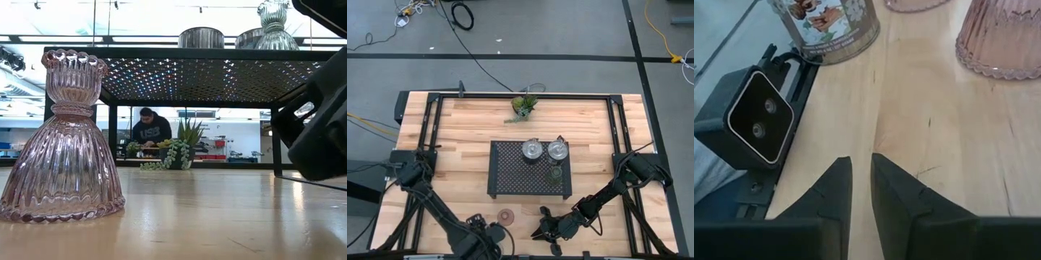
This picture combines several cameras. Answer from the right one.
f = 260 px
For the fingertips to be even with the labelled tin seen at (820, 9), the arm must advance 4 inches.
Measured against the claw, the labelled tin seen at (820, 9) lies left.
